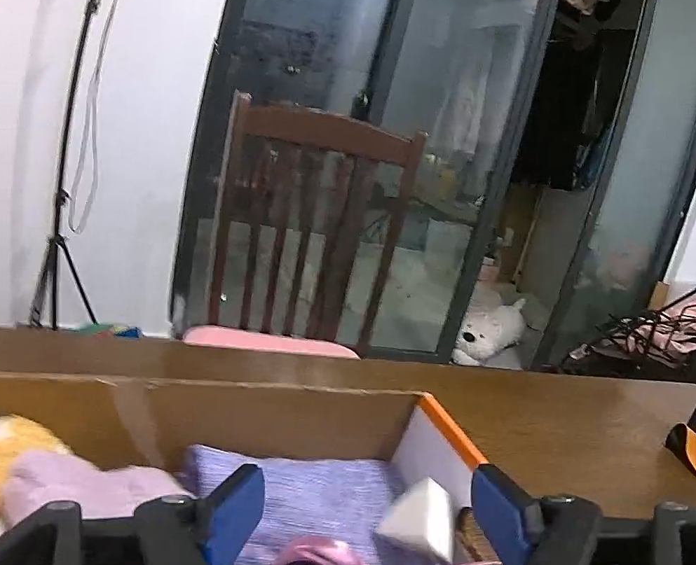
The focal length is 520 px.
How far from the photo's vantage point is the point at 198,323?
1.912 metres

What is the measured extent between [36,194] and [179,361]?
1.445m

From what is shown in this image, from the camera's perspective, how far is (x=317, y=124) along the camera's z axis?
1032mm

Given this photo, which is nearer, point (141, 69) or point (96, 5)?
point (96, 5)

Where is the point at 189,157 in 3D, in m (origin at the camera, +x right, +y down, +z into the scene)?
(-0.523, -0.424, 1.654)

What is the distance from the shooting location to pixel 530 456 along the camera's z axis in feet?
1.338

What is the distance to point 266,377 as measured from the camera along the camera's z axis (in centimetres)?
44.0

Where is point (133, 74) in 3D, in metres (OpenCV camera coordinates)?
(-0.675, -0.673, 1.473)

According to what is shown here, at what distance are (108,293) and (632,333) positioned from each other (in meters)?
1.996

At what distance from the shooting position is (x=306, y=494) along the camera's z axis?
26.1 centimetres

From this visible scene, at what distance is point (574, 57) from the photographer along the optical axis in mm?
2745

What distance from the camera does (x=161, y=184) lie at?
163.5 cm

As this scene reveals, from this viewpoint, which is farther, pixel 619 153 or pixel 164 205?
pixel 619 153

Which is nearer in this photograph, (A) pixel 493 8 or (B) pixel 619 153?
(A) pixel 493 8

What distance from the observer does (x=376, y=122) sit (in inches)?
71.26

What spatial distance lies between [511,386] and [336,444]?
28.0 centimetres

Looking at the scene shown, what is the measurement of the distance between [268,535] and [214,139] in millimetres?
1677
